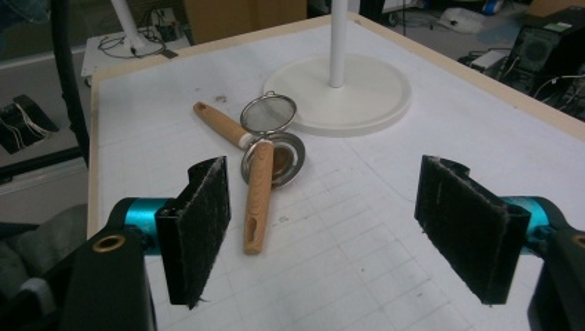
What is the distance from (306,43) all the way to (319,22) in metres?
0.125

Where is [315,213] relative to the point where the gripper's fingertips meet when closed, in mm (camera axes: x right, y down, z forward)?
(13, 36, 168)

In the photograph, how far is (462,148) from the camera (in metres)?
0.331

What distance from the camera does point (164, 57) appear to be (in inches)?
22.47

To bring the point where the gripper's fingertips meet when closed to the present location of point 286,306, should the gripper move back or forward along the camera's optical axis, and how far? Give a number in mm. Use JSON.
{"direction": "forward", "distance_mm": 108}

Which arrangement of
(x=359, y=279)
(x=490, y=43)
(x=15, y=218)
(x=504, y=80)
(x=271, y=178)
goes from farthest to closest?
(x=490, y=43)
(x=504, y=80)
(x=15, y=218)
(x=271, y=178)
(x=359, y=279)

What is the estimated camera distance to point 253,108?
1.249 feet

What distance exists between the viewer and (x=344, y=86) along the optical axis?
0.422 metres

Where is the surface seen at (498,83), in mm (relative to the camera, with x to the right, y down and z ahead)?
(308, -122, 443)

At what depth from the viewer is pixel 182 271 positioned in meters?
0.068

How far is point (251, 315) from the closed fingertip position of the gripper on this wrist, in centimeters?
15.1

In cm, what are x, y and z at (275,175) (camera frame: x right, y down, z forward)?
(-1.7, 1.0, 30.2)

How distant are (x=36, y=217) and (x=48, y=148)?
0.463 metres

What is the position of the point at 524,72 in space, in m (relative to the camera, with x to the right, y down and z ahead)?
(1.087, -0.435, 1.386)

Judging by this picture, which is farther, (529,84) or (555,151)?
(529,84)

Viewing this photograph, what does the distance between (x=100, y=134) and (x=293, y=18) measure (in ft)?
6.090

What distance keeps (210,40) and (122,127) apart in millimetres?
1696

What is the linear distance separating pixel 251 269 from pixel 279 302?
0.117 ft

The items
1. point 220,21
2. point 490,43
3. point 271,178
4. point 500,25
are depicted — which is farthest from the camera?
point 500,25

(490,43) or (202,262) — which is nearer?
(202,262)

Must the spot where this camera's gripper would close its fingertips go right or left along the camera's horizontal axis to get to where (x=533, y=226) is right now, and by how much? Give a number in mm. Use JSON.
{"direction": "right", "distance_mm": 47}

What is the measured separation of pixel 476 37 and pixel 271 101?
2.364 meters

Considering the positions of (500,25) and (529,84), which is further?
(500,25)

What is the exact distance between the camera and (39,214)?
1.144 metres

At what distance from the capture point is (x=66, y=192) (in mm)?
1218

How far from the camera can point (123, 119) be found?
1.372ft

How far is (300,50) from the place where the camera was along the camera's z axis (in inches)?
21.57
